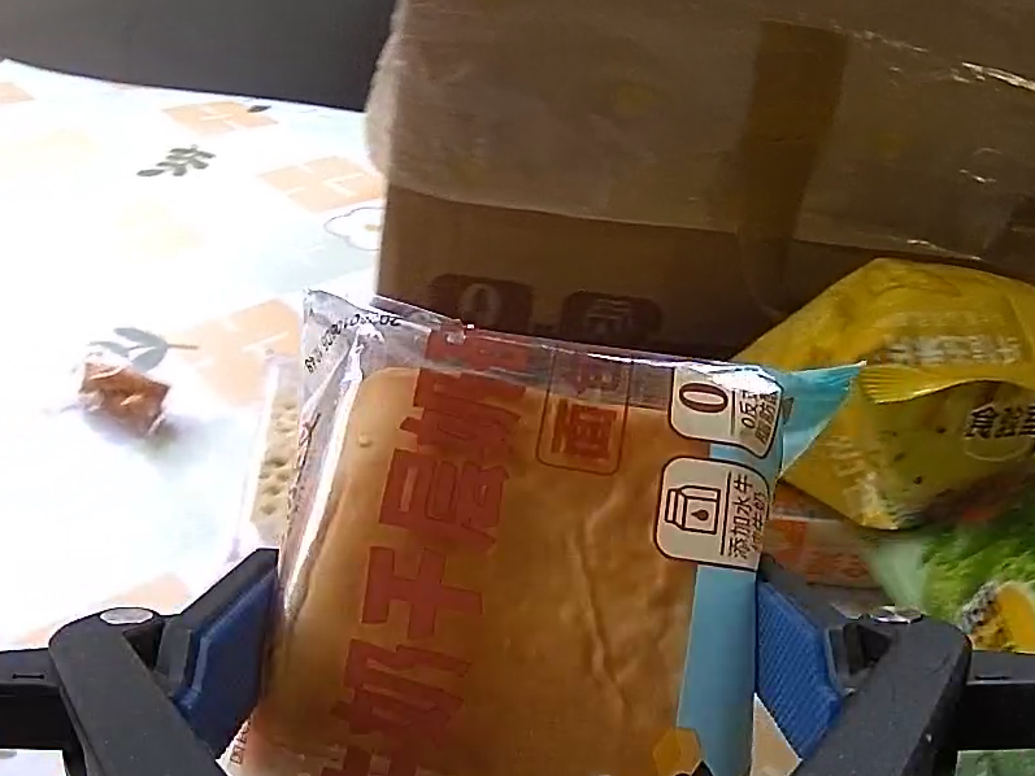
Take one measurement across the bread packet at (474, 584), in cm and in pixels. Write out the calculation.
Physical span ≈ 6.2 cm
Edges: (284, 550), (754, 635)
Span in the image = sqrt((754 - 284)^2 + (635 - 550)^2) = 478 px
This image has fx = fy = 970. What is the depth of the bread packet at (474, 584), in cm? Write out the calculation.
Depth = focal length * physical span / span in the image = 970 * 6.2 / 478 = 12.6 cm
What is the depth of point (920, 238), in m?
0.293
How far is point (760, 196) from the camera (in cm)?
28.3
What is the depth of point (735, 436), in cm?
12.6
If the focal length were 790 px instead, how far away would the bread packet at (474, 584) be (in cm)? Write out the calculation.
Depth = focal length * physical span / span in the image = 790 * 6.2 / 478 = 10.2 cm
